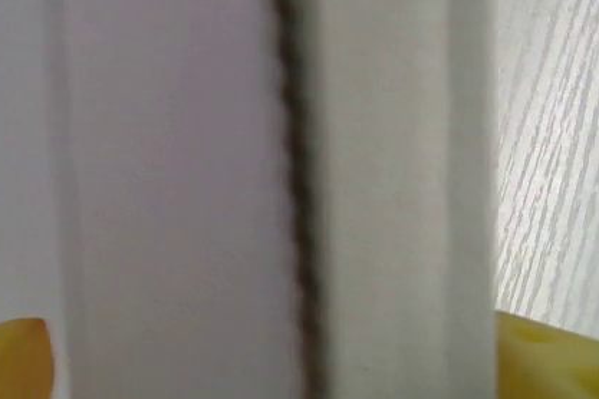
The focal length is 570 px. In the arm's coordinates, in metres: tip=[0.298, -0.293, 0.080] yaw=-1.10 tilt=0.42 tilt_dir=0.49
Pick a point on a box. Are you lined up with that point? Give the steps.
Box: pixel (191, 151)
Where the gripper would land: (243, 262)
Error right in the image ~ -0.014 m
Error up in the image ~ 0.028 m
Image right, in the arm's axes = (cos(yaw), sin(yaw)) = (cos(-1.10), sin(-1.10)) = (0.454, -0.891)
Image up, in the arm's axes = (-sin(yaw), cos(yaw)) = (0.891, 0.454)
Move = error right * image right + error up * image up = -0.014 * (0.454, -0.891) + 0.028 * (0.891, 0.454) = (0.019, 0.025) m
New position = tip + move = (0.298, -0.293) + (0.019, 0.025) = (0.317, -0.268) m
Distance to move = sqrt(0.019**2 + 0.025**2) = 0.031 m
Lined up (within 0.02 m)? 0.031 >= 0.02, so no
